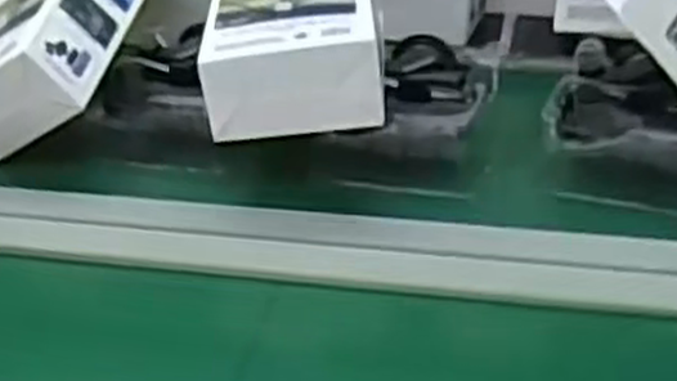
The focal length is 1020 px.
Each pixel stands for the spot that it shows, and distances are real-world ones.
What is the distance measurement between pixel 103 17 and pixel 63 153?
0.13 m

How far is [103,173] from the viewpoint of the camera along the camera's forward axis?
914 millimetres

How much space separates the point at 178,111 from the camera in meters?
0.87

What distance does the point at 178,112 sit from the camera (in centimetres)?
86.8

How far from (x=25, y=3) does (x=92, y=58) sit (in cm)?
8.4

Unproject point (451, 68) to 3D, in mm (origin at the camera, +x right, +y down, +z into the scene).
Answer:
(101, -109, 916)

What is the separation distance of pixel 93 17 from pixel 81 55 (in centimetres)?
4.9

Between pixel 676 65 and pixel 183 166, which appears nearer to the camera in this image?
pixel 676 65

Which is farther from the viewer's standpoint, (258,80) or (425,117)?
(425,117)

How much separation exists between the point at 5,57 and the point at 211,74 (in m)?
0.19

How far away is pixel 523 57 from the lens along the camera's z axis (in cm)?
104.6

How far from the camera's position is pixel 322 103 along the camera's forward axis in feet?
2.49

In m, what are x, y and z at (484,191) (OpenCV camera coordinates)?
(0.122, 0.001, 0.854)

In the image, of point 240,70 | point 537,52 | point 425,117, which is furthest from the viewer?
point 537,52

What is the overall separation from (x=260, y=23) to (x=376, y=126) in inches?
4.89

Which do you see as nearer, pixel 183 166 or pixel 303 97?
pixel 303 97

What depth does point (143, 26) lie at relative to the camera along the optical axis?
3.297 feet

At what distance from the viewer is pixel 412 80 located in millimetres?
888

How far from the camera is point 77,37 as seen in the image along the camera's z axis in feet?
2.78

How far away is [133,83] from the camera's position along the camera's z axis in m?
0.94

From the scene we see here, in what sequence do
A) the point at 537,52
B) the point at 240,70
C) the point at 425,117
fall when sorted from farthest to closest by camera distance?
1. the point at 537,52
2. the point at 425,117
3. the point at 240,70

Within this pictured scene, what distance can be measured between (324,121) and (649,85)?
27.3cm

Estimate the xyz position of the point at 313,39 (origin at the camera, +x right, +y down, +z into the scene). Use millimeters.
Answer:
(-19, -112, 750)
